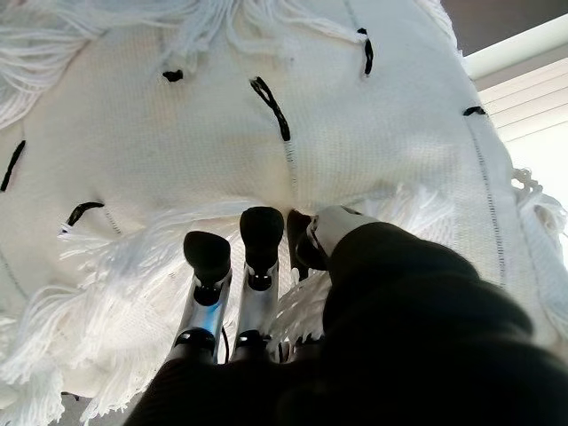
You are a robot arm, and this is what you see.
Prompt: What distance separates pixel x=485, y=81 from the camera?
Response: ~1.404 m.

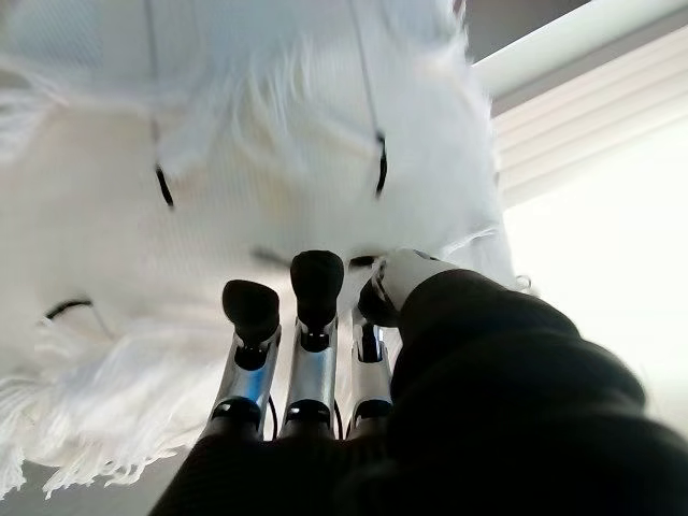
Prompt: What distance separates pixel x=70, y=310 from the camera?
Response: ~0.145 m.

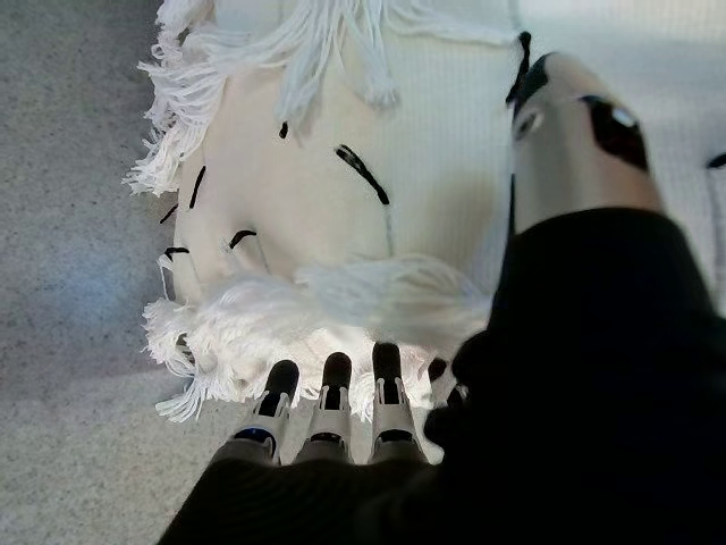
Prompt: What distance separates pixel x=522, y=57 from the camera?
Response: ~0.093 m.

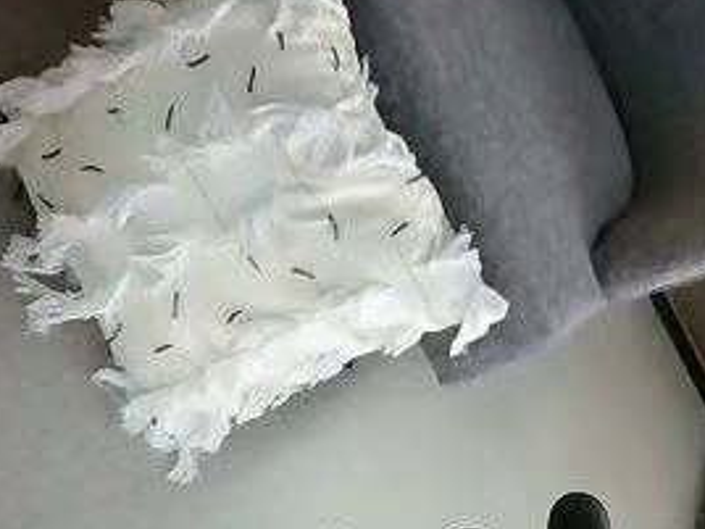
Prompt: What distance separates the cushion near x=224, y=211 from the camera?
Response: ~0.749 m.

